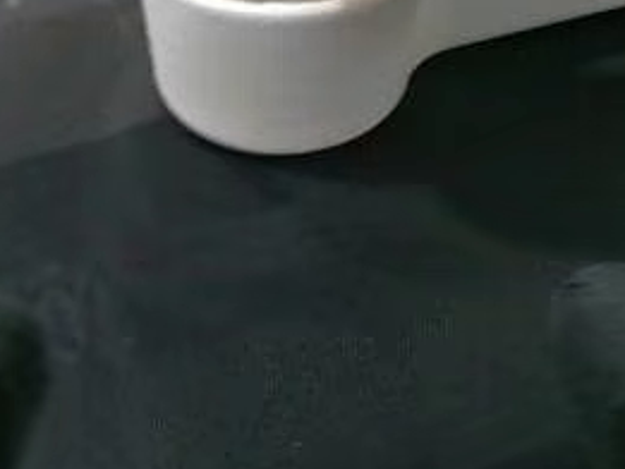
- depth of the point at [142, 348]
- I'd estimate 23.8 centimetres.
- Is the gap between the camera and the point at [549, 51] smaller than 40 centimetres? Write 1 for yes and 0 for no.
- 1
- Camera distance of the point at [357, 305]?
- 24.6 centimetres, roughly.
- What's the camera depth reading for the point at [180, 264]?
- Roughly 25.1 centimetres.
